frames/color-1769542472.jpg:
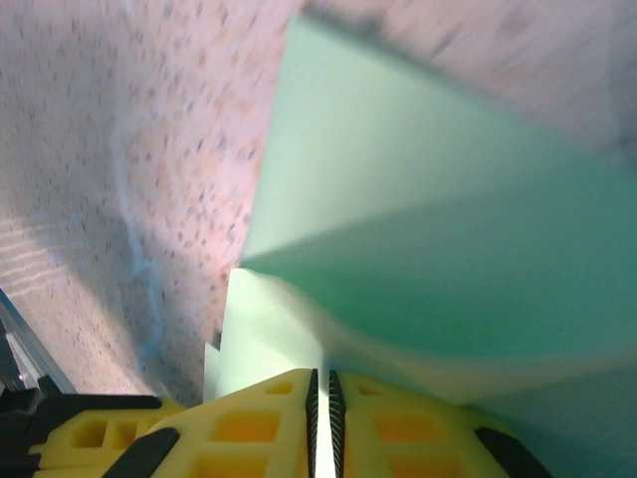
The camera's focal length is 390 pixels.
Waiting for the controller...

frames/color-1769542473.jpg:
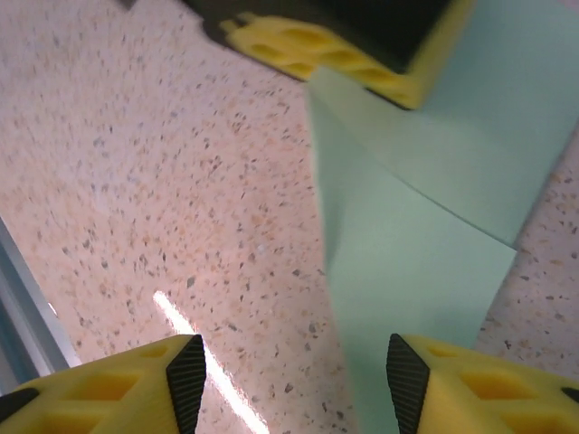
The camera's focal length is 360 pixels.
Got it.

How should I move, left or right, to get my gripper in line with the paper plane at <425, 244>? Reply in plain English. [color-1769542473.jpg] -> The paper plane at <425, 244> lies to the gripper's right.
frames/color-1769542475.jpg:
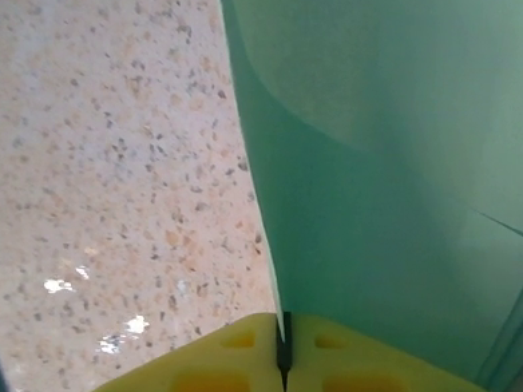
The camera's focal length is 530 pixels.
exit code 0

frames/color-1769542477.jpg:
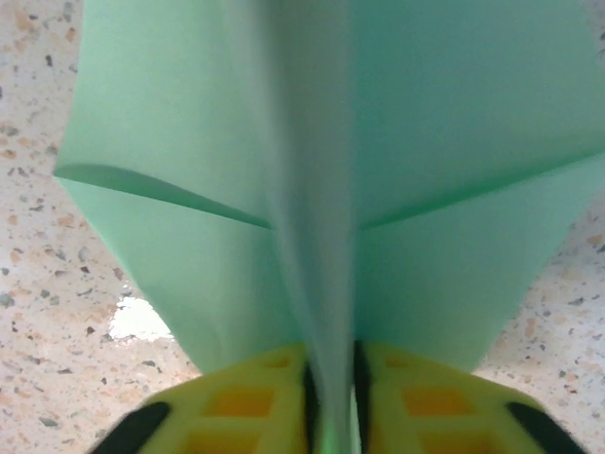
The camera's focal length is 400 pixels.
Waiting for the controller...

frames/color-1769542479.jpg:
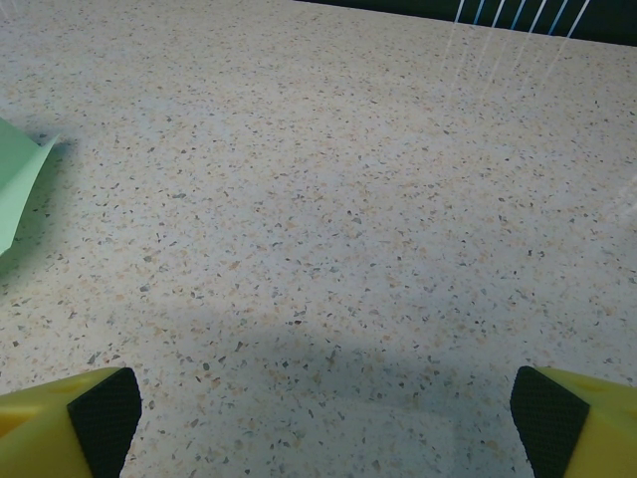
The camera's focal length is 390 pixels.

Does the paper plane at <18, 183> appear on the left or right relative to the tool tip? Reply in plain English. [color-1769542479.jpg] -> With respect to the fingers, the paper plane at <18, 183> is located on the left.
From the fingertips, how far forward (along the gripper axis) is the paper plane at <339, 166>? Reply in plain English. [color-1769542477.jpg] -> The fingertips would draw level with the paper plane at <339, 166> after a forward move of 0.6 centimeters.
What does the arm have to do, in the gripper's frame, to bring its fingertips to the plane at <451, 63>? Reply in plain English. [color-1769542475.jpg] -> To land the fingertips on the plane at <451, 63>, translate the gripper 3.0 centimeters right, 4.4 centimeters up and 2.5 centimeters forward.
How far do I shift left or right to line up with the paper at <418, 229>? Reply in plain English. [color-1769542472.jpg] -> Compared with the fingertips, the paper at <418, 229> sits off to the side by 1.6 centimeters right.
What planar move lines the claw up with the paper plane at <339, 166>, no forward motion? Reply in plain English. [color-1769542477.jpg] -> To face the paper plane at <339, 166> head-on, the hand should translate 0.0 centimeters right and 4.5 centimeters up.
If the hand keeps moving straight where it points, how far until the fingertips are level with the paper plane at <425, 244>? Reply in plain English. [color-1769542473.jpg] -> For the fingertips to be even with the paper plane at <425, 244>, the arm must advance 5.4 centimeters.
